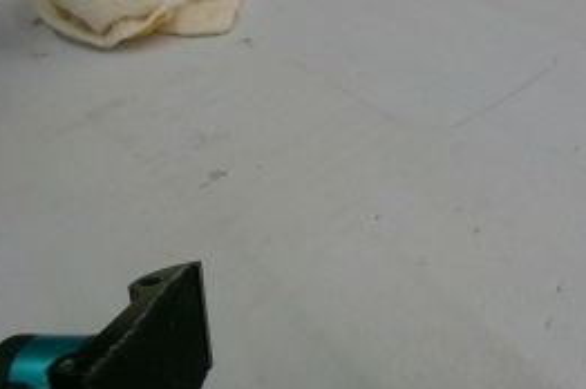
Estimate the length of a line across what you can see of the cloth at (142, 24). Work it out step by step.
Real size: about 12.5 cm
Opposite edges: (48, 24), (233, 24)
Size in pixels = 233 - 48 = 185 px
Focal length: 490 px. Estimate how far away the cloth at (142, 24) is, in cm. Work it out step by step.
Depth = focal length * real size / size in pixels = 490 * 12.5 / 185 = 33.1 cm
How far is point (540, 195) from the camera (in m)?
0.230
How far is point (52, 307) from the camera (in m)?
0.187
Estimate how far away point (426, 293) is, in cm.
19.1
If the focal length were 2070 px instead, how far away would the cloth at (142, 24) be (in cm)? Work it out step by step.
Depth = focal length * real size / size in pixels = 2070 * 12.5 / 185 = 139.9 cm
